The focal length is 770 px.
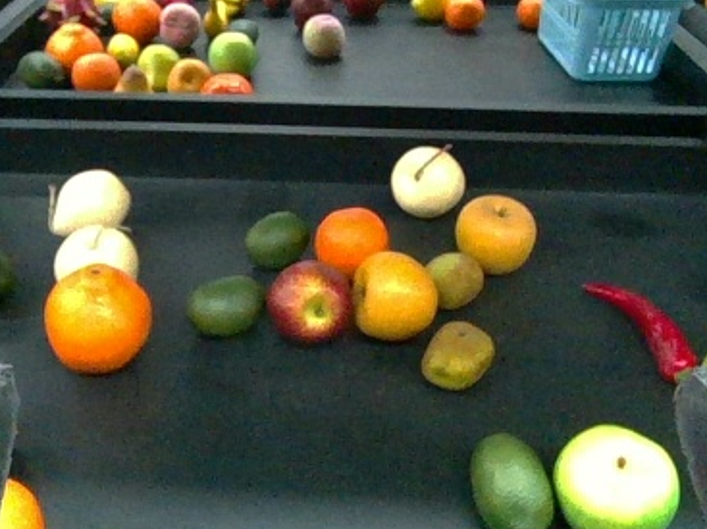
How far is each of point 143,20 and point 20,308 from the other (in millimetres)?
775

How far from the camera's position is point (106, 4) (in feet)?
4.651

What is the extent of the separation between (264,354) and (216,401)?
7.3 cm

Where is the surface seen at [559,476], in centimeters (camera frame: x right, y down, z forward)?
(14.8, 15.3, 58.2)

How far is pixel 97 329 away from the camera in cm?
65.8

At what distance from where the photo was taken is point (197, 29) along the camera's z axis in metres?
1.376

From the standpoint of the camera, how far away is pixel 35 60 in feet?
3.991

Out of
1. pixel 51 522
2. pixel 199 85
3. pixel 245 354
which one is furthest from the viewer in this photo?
pixel 199 85

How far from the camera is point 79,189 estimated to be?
0.859 metres

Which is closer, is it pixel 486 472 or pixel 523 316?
pixel 486 472

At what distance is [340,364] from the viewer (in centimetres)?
73.3

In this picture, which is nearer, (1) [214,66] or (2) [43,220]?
(2) [43,220]

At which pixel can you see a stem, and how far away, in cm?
(436, 162), 93.0 cm

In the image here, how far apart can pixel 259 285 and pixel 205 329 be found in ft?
0.245

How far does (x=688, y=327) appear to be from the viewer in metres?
0.813

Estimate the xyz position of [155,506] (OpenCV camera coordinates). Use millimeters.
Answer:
(-154, 187, 590)

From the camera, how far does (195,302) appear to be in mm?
740

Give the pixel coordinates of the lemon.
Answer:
(432,4)

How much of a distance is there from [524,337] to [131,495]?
40.5cm

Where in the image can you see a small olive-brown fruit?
(455, 279)
